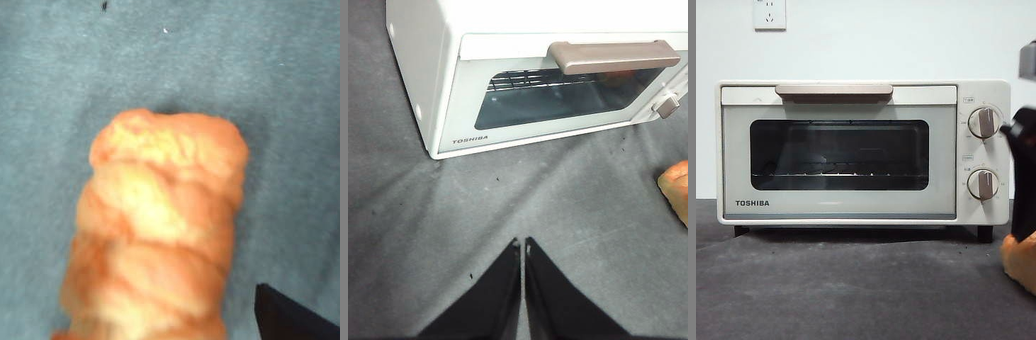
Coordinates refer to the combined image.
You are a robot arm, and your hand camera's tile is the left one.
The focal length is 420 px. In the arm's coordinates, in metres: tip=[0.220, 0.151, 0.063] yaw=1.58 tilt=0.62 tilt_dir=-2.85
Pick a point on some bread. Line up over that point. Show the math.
Bread: pixel (150, 264)
Spot straight below the gripper: (129, 298)
Gap right in the image ≈ 0.006 m
Gap up in the image ≈ 0.011 m
Image right, in the arm's axes = (cos(yaw), sin(yaw)) = (cos(1.58), sin(1.58)) = (-0.009, 1.000)
Image up, in the arm's axes = (-sin(yaw), cos(yaw)) = (-1.000, -0.009)
Move = gap right × image right + gap up × image up = 0.006 × (-0.009, 1.000) + 0.011 × (-1.000, -0.009) = (-0.011, 0.006) m
New position = tip + move = (0.220, 0.151) + (-0.011, 0.006) = (0.209, 0.157) m
Length of the move = √((-0.011)² + 0.006²) = 0.013 m
Lined up before moving (within 0.02 m)? 0.013 < 0.02, so yes
